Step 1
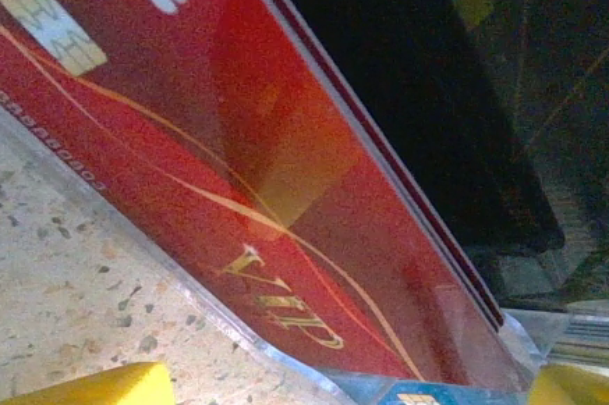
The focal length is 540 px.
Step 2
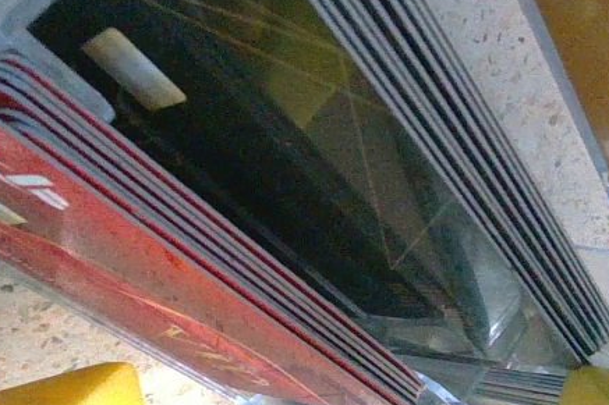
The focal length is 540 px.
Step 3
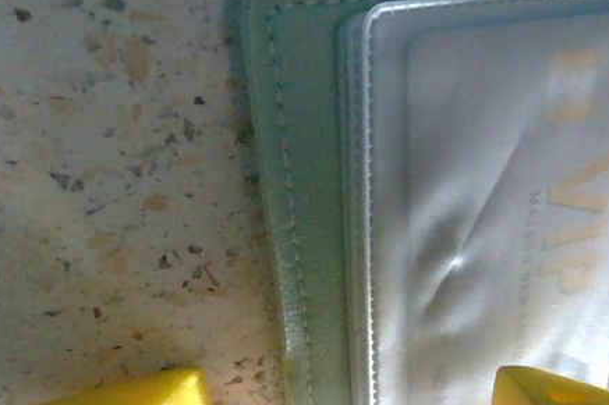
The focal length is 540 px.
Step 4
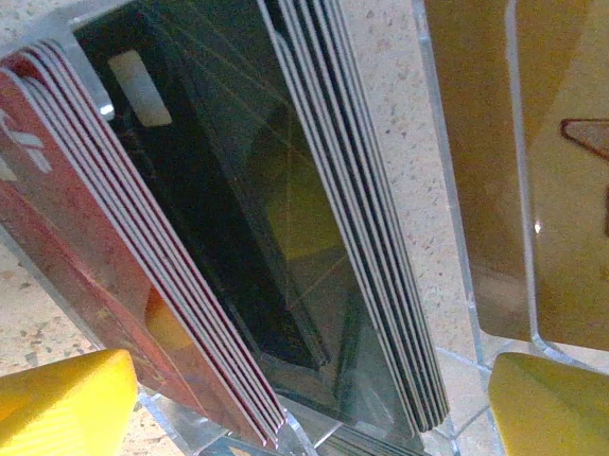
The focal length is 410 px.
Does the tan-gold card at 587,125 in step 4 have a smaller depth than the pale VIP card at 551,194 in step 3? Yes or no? Yes
